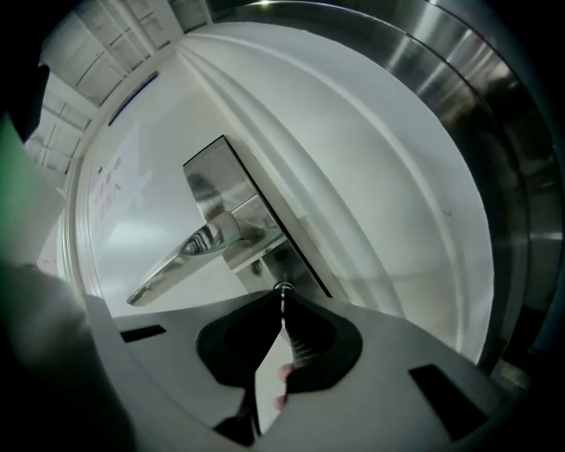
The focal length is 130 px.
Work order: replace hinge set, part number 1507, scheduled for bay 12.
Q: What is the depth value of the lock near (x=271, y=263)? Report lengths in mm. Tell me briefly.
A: 123 millimeters, roughly.
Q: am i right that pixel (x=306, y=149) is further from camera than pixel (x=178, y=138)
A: nope
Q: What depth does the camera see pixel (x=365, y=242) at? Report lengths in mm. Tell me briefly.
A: It's 97 millimeters away.
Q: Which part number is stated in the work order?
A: 1507
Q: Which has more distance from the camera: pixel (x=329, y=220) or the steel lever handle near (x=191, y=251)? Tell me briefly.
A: Pixel (x=329, y=220) is more distant.
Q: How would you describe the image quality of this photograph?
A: The image is somewhat soft and hazy, with strong fisheye distortion and dark corners.
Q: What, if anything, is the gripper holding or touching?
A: Apparently a small metal ring or key
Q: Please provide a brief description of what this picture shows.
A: A two-jawed gripper with black tips is positioned in front of a white door fitted with a shiny metal lever handle and plate.
